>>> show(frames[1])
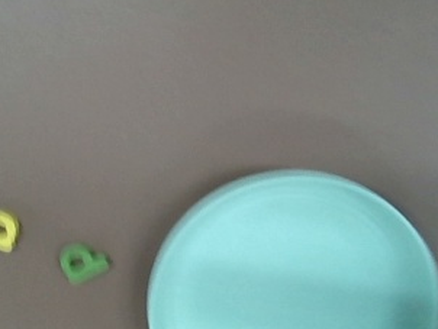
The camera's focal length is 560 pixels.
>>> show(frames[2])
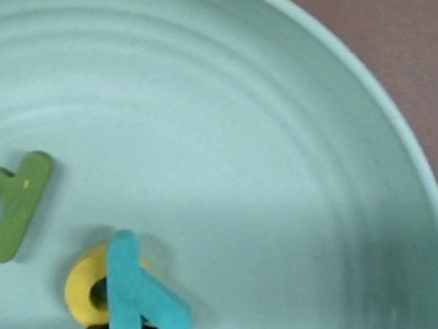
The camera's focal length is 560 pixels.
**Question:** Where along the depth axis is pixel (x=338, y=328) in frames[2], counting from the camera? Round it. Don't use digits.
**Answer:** seventeen centimetres

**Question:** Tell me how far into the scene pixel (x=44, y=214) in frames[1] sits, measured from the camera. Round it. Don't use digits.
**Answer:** forty centimetres

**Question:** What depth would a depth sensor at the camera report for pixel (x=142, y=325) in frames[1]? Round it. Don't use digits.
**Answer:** forty-two centimetres

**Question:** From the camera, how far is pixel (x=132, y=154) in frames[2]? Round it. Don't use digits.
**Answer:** sixteen centimetres

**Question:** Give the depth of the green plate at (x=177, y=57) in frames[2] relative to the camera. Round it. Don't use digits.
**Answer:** fifteen centimetres

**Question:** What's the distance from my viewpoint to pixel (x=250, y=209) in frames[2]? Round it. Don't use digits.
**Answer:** sixteen centimetres

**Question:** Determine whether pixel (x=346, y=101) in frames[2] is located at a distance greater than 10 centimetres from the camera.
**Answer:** yes

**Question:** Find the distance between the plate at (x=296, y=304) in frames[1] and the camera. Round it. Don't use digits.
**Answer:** forty-one centimetres

